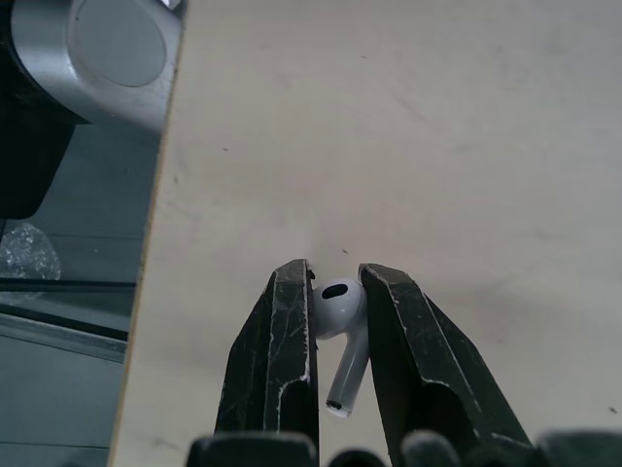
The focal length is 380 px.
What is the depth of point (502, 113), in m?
0.110
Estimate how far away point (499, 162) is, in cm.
10.9
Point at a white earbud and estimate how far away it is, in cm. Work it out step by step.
Location: (340, 302)
Edges: (339, 281), (346, 417)
Size in pixels = √((346 - 339)² + (417 - 281)²) = 136 px
Actual size ≈ 3.3 cm
Distance from the camera = focal length · actual size / size in pixels = 380 · 3.3 / 136 = 9.2 cm
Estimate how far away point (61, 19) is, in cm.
21.3
